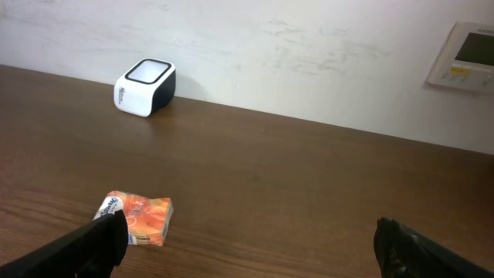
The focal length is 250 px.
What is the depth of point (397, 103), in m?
0.581
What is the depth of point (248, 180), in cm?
38.9
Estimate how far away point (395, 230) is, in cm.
8.2
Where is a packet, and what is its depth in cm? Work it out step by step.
Location: (148, 212)
Edges: (129, 243), (135, 194)
Apparent size = √((135 − 129)² + (243 − 194)²) = 49 px
Real size ≈ 5.4 cm
Depth = focal length × real size / apparent size = 250 × 5.4 / 49 = 27.6 cm
